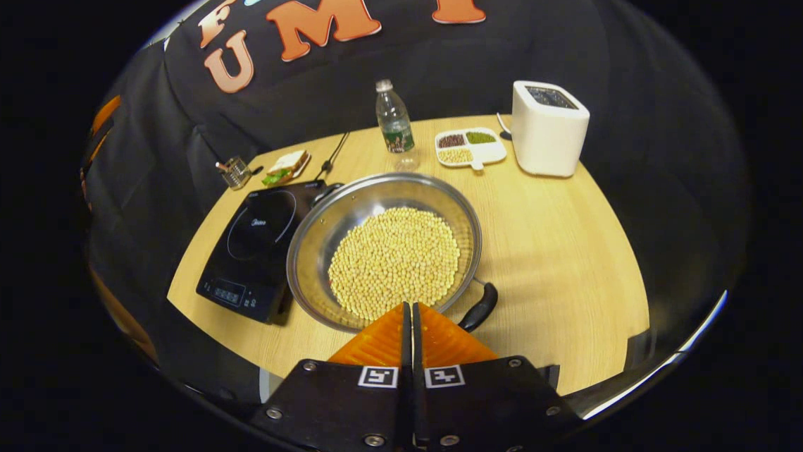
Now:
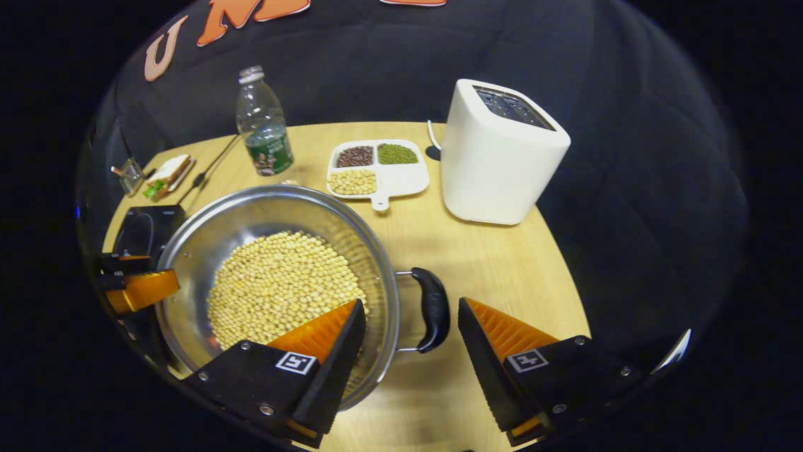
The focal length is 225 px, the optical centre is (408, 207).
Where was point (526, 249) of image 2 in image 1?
[578, 193]
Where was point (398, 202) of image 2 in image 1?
[488, 166]
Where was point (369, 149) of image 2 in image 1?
[460, 136]
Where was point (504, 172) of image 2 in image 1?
[552, 139]
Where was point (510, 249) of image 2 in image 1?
[566, 193]
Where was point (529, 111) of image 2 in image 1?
[563, 98]
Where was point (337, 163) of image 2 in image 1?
[440, 146]
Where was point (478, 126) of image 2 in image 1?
[532, 114]
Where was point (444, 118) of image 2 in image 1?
[508, 111]
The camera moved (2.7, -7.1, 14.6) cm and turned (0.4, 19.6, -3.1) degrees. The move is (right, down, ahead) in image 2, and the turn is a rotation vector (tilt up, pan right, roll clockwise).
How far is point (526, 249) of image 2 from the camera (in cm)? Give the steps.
In image 1: (578, 193)
Lens distortion: too large to triangulate
Estimated depth ≈ 25.1 cm
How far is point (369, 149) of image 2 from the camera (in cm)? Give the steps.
In image 1: (460, 136)
Lens distortion: too large to triangulate
Estimated depth ≈ 37.4 cm
